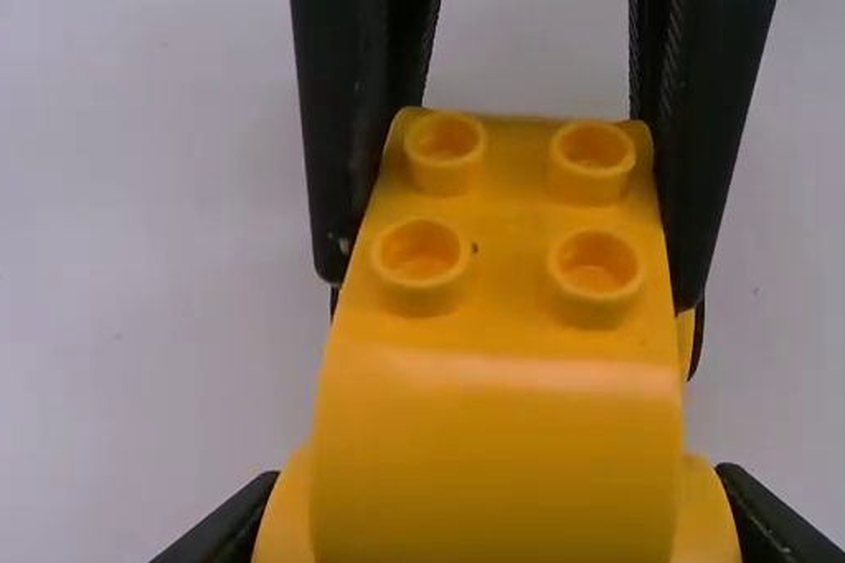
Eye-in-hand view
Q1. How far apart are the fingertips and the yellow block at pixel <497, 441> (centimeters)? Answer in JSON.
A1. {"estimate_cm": 4.1}

